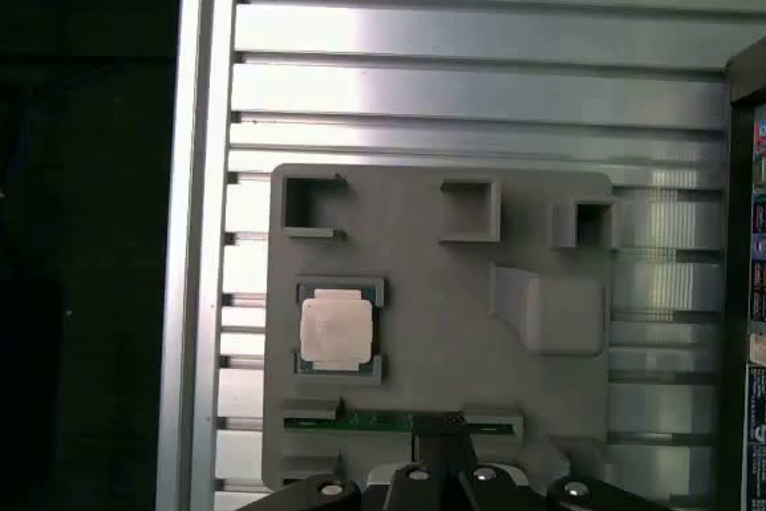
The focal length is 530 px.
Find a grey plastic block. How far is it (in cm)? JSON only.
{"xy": [558, 312], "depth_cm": 19.5}
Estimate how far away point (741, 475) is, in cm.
32.4
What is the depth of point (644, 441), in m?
0.340
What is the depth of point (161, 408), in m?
0.340
